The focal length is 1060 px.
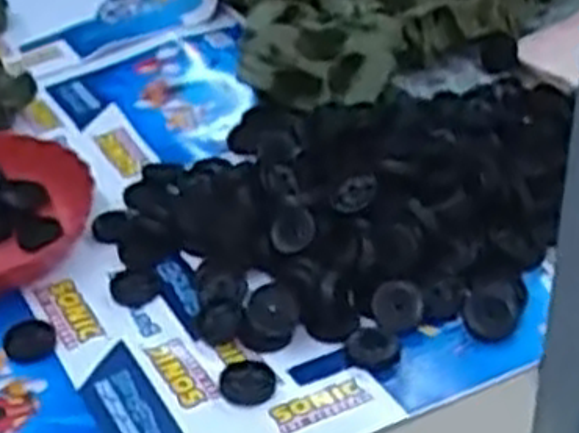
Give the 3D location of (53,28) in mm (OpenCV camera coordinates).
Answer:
(-305, -243, 1378)

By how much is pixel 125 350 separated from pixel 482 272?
308mm

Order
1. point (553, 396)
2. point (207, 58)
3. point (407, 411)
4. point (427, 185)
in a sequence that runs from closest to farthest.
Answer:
point (553, 396)
point (407, 411)
point (427, 185)
point (207, 58)

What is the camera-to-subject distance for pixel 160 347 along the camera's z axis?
0.872 m

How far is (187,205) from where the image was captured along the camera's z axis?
97.9cm

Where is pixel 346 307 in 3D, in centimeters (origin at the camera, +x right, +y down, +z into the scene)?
(4.6, 7.4, 86.6)

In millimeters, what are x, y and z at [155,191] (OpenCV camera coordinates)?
(-127, -24, 1010)

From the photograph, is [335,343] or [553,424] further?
[335,343]

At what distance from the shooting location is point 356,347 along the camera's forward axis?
2.800 feet

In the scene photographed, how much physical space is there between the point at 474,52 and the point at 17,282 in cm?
60.3

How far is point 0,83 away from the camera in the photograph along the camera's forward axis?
115.0cm

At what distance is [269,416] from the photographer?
2.621ft

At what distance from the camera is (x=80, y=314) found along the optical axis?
0.914 metres

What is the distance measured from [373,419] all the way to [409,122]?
30.4 cm

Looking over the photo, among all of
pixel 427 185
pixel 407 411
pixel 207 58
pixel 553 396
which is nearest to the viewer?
pixel 553 396

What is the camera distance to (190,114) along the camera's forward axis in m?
1.163

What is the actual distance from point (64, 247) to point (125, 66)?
384mm

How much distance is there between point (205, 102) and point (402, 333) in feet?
1.417

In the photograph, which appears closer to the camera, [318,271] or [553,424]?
[553,424]

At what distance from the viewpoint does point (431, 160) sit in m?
0.956

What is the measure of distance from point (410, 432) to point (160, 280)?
27.8 centimetres

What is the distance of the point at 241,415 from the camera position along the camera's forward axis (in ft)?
2.640

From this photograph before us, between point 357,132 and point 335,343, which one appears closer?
point 335,343
